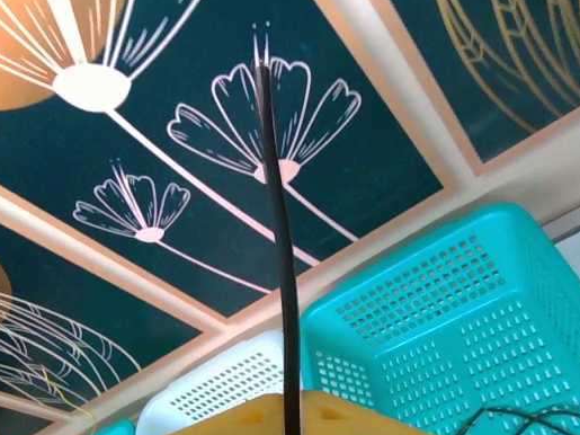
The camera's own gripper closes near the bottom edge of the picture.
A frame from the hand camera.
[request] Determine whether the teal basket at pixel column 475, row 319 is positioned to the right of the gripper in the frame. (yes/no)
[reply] yes
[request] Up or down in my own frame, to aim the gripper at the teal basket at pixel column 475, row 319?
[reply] down
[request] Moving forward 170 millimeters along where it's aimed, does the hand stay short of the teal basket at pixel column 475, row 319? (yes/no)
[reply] yes
